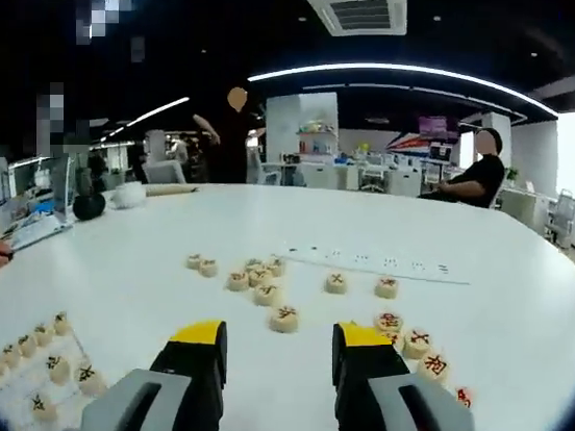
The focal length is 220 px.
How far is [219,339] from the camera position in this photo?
76mm

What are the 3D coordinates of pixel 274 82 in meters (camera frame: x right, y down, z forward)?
(-0.272, -3.081, 4.428)

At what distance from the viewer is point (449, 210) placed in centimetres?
56.2

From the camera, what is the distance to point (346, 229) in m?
0.42

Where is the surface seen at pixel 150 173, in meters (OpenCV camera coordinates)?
(-1.015, -0.323, 1.391)

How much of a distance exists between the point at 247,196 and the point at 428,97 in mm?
5631

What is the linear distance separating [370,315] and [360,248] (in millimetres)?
162

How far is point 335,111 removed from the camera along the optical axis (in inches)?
142.01

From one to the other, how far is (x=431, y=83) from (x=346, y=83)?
2.06 m

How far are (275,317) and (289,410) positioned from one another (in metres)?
0.09

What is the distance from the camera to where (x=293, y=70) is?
341.2cm

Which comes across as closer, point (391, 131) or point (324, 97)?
point (324, 97)

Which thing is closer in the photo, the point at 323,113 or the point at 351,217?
the point at 351,217

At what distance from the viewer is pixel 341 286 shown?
22.4 centimetres

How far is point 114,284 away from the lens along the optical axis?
214 millimetres

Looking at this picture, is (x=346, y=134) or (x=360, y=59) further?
(x=346, y=134)

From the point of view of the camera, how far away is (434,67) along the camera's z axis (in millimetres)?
2468

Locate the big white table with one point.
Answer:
(525, 313)
